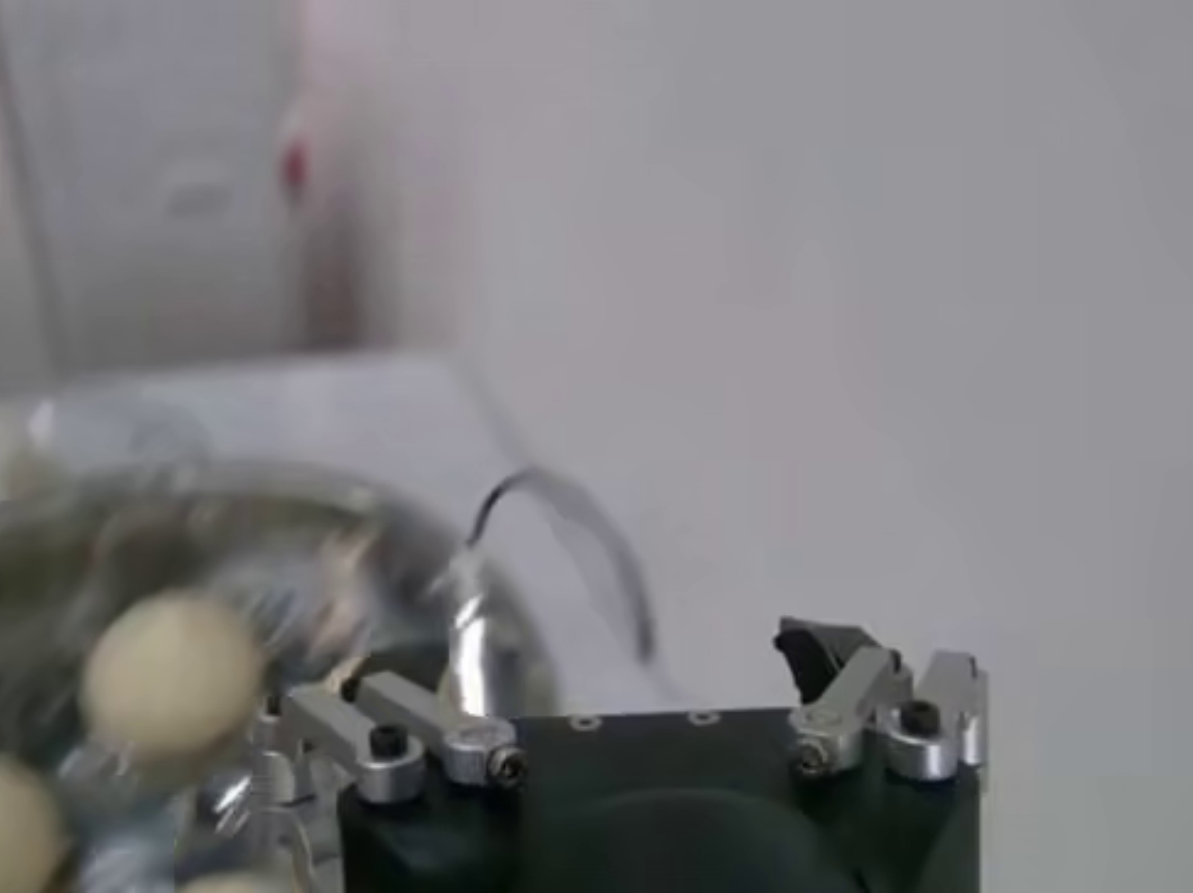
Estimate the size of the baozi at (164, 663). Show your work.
True size: about 7.7 cm
Edges: (139, 605), (201, 749)
Size in the image = sqrt((201 - 139)^2 + (749 - 605)^2) = 157 px
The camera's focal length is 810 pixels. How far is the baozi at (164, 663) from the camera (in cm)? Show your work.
Distance = focal length * true size / size in the image = 810 * 7.7 / 157 = 39.7 cm
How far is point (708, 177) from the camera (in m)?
0.478
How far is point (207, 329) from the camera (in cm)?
111.0
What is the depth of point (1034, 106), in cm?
30.3
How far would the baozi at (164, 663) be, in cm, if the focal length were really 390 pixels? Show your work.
Distance = focal length * true size / size in the image = 390 * 7.7 / 157 = 19.1 cm
